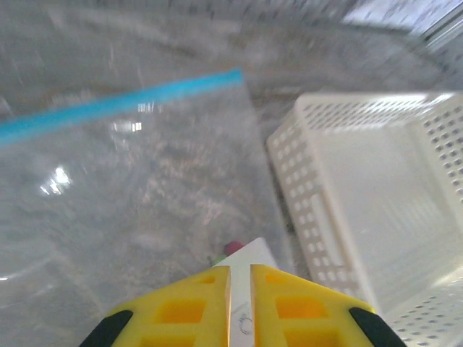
1. The white perforated basket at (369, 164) vs. the blue strip — which is nearer the gripper?
the blue strip
